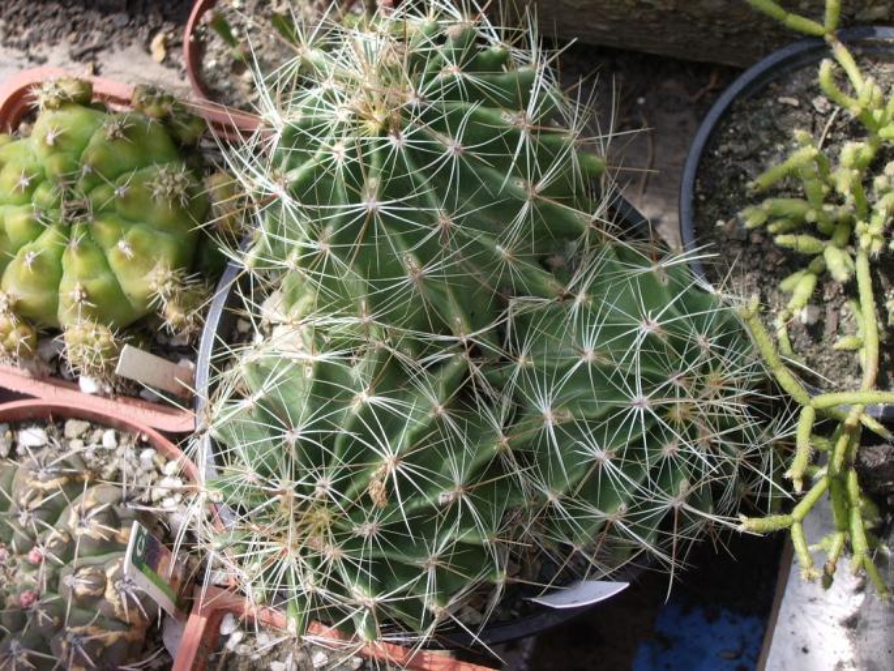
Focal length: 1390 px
The distance from the camera to the plant label at column 155, row 571 is 0.417 meters.
In reality, the globular cactus at column 637, row 410 is 0.089 meters wide.
The black plastic pot at column 218, row 357 has a width of 0.163 meters.
To grasp the plant label at column 155, row 571, the gripper must open about 0.016 meters.
